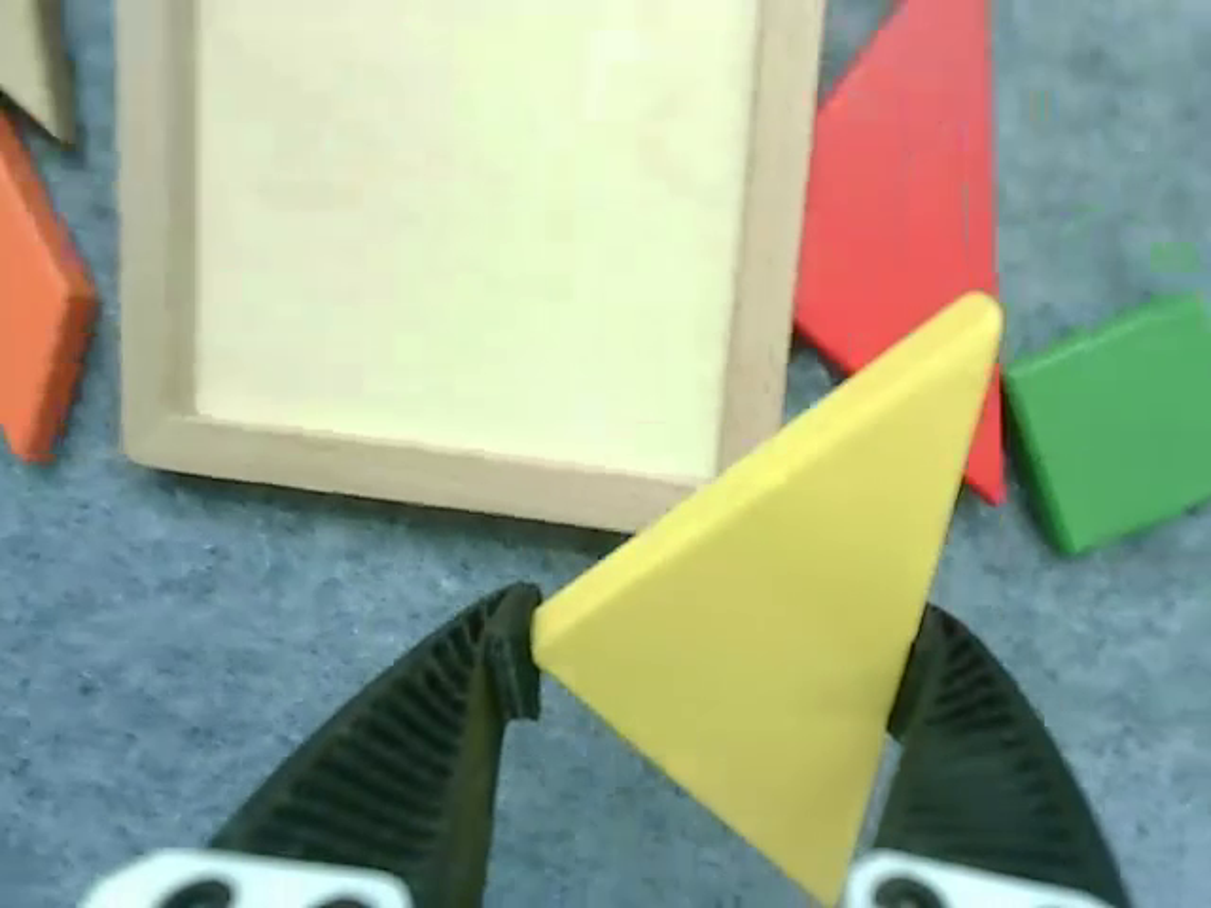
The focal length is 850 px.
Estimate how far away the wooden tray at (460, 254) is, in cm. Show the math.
Actual size ≈ 12.1 cm
Opposite edges: (122, 264), (795, 264)
Size in pixels = 795 − 122 = 673 px
Depth = focal length × actual size / size in pixels = 850 × 12.1 / 673 = 15.3 cm
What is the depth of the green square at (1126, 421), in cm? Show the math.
Actual size ≈ 3.5 cm
Opposite edges: (1093, 333), (1163, 519)
Size in pixels = √((1163 − 1093)² + (519 − 333)²) = 199 px
Depth = focal length × actual size / size in pixels = 850 × 3.5 / 199 = 14.9 cm
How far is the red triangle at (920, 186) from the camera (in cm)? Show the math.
Actual size ≈ 3.1 cm
Opposite edges: (810, 186), (994, 186)
Size in pixels = 994 − 810 = 184 px
Depth = focal length × actual size / size in pixels = 850 × 3.1 / 184 = 14.3 cm
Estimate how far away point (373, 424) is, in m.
0.161
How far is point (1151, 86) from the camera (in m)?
0.147
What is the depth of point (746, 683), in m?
0.112
